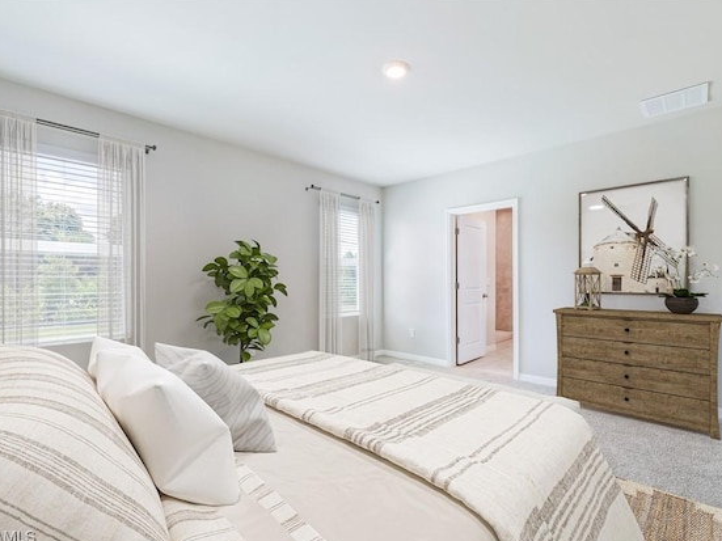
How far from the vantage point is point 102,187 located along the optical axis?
3011 millimetres

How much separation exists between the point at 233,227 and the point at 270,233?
45 cm

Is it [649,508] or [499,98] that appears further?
[499,98]

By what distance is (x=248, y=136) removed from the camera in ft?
12.1

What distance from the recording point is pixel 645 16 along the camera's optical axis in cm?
196

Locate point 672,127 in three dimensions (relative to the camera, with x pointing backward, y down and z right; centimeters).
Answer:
(-326, -128, 279)

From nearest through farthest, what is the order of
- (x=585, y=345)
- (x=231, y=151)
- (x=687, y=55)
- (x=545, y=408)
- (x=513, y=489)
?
1. (x=513, y=489)
2. (x=545, y=408)
3. (x=687, y=55)
4. (x=585, y=345)
5. (x=231, y=151)

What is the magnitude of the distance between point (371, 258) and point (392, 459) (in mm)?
4297

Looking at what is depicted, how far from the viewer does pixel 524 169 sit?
4.18 meters

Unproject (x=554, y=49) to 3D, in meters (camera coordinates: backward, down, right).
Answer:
(-2.24, -1.36, 1.19)

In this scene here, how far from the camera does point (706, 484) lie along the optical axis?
2068 millimetres

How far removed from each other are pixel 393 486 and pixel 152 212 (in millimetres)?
3252

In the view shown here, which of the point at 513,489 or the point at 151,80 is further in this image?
the point at 151,80

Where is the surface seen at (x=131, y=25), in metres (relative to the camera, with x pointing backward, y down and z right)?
(-2.07, -1.37, -1.28)

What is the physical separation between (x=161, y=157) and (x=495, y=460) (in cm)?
360

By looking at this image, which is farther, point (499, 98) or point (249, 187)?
point (249, 187)

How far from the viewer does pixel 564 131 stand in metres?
3.52

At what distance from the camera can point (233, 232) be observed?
3.92 m

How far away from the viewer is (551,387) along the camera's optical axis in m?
3.90

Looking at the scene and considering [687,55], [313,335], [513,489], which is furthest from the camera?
[313,335]

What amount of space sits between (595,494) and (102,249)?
11.5 feet

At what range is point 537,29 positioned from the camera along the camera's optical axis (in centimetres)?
208

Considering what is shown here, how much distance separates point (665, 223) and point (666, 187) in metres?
0.32
